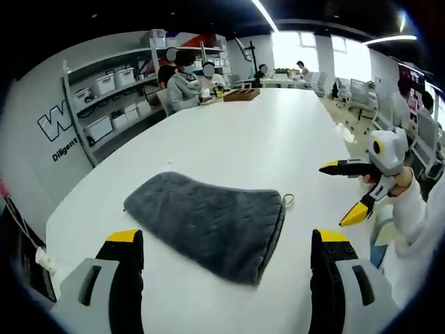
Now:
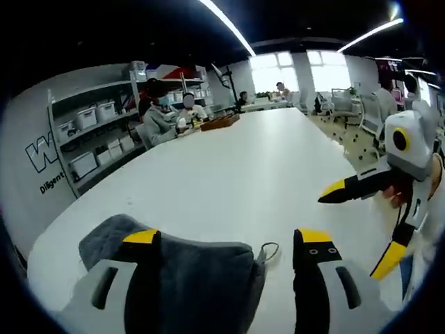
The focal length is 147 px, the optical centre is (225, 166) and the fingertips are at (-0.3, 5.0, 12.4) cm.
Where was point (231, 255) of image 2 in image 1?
[269, 197]
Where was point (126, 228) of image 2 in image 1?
[180, 182]
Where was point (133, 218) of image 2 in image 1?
[182, 174]
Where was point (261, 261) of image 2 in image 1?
[283, 204]
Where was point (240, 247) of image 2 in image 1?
[273, 192]
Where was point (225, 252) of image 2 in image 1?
[265, 195]
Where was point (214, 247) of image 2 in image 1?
[255, 192]
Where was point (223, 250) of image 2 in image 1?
[262, 193]
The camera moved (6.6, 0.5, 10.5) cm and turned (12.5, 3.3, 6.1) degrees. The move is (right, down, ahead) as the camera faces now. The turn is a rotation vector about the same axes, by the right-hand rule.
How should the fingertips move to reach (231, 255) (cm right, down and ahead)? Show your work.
Same point in image 1: (269, 197)
Lens distortion: too large to triangulate
Depth by eye ≈ 13.2 cm
Right of the camera ≈ 0.7 cm
Down from the camera ≈ 9.2 cm
From the fingertips = (right, down, depth) - fingertips = (0.7, 9.2, 13.2) - (-0.3, 5.0, 12.4) = (1.0, 4.2, 0.8) cm
Between the fingers? no
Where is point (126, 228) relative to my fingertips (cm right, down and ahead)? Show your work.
Same point in image 1: (180, 182)
Lens distortion: too large to triangulate
Depth by eye ≈ 21.5 cm
Right of the camera ≈ -18.8 cm
Down from the camera ≈ 11.7 cm
From the fingertips = (right, down, depth) - fingertips = (-18.8, 11.7, 21.5) - (-0.3, 5.0, 12.4) = (-18.5, 6.7, 9.1) cm
Between the fingers? no
